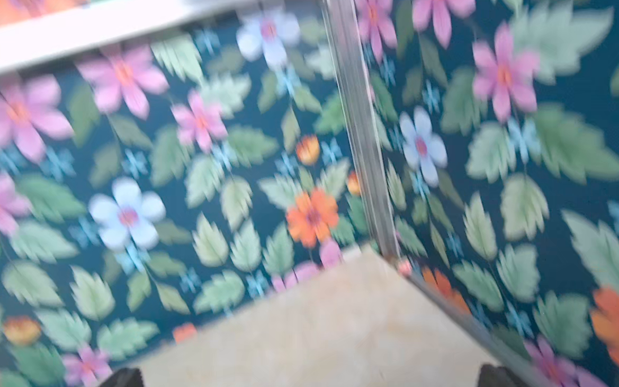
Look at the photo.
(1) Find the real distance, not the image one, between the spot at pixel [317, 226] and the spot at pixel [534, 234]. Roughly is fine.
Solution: 29 centimetres
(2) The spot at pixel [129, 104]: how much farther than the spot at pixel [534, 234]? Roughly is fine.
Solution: 9 centimetres
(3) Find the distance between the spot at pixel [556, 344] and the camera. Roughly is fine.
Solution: 35 centimetres
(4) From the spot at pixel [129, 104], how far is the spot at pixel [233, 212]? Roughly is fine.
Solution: 18 centimetres
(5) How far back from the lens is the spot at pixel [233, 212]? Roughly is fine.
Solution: 50 centimetres
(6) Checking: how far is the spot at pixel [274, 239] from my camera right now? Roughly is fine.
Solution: 53 centimetres
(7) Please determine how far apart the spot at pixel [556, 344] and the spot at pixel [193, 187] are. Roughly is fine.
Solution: 43 centimetres
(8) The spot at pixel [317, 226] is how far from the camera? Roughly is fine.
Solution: 55 centimetres
